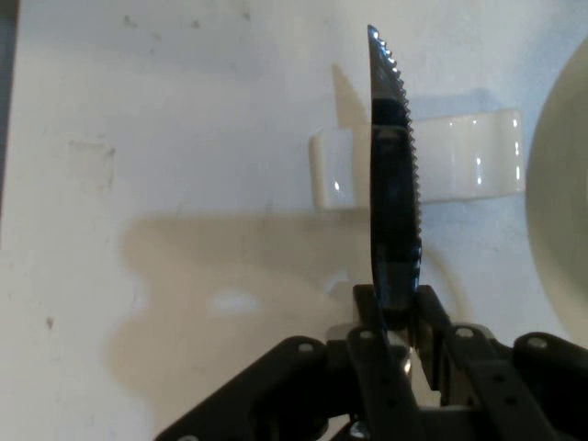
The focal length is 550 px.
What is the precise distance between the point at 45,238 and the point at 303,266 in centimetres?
11.1

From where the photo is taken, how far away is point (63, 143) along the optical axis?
0.237 metres

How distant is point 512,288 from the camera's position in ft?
0.729

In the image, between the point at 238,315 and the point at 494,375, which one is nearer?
the point at 494,375

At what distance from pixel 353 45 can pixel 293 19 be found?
0.026 m

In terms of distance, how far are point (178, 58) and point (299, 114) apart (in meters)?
0.055

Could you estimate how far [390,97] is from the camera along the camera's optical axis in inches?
6.37

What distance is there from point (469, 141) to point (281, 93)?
3.01 inches

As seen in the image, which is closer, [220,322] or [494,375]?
[494,375]

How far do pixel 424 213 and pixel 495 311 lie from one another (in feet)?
0.158

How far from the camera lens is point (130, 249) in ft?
0.775

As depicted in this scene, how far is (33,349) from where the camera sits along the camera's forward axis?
24.3cm

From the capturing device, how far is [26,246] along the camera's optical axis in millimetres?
241

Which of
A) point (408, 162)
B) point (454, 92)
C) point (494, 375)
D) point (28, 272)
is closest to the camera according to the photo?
point (494, 375)

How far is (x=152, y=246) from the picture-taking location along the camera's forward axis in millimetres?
235

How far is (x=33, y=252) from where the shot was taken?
0.240 m

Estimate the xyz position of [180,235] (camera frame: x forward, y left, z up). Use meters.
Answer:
(0.234, 0.048, -0.007)

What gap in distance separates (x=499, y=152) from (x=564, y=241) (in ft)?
0.156

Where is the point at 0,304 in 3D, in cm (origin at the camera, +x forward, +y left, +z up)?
(24.3, 12.7, -3.7)

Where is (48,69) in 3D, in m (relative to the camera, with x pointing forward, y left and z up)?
(0.236, 0.103, 0.064)

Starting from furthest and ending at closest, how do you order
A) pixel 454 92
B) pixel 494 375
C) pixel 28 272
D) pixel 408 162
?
pixel 28 272 > pixel 454 92 > pixel 408 162 > pixel 494 375

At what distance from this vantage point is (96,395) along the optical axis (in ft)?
0.792

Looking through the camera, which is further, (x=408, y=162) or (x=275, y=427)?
(x=408, y=162)
